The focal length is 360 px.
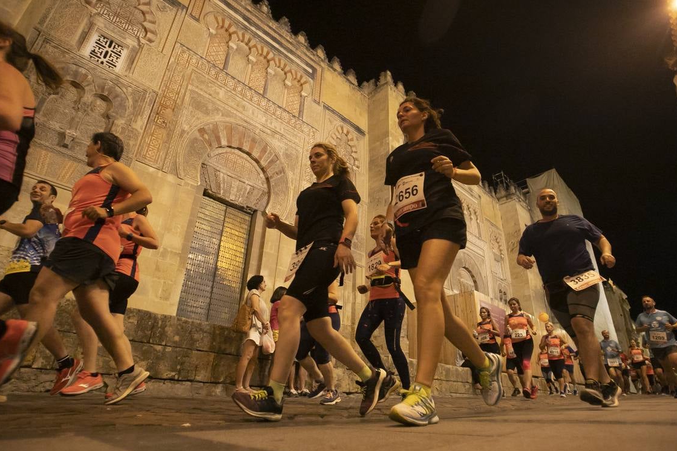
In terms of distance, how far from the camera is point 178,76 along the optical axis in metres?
8.23

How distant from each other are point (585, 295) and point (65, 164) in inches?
301

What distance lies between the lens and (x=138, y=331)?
3.84 m

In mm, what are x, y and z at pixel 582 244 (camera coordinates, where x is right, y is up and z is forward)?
(2289, -179, 3338)

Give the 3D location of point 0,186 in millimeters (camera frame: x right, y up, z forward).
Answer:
(-1638, 189, 1815)

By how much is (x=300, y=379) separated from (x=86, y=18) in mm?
7873

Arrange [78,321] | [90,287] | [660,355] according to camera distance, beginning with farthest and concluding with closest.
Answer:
[660,355]
[78,321]
[90,287]

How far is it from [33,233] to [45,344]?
2.93ft

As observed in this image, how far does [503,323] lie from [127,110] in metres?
12.3

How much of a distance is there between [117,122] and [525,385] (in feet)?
29.0

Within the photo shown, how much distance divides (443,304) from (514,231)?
1861 centimetres

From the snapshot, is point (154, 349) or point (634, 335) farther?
point (634, 335)

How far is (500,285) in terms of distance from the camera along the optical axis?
16.8m

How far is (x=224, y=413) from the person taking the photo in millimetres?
2223

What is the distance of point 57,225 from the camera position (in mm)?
3508

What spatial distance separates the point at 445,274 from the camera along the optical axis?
2.05m

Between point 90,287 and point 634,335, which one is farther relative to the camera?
point 634,335

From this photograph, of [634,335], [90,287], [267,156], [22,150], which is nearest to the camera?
[22,150]

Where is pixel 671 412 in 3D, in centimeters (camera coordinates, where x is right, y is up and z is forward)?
(183, -103, 192)

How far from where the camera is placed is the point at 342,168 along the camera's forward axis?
9.08 feet

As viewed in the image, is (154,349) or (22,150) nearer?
(22,150)

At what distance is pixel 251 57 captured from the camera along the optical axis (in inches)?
392

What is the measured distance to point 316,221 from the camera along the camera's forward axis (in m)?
2.53
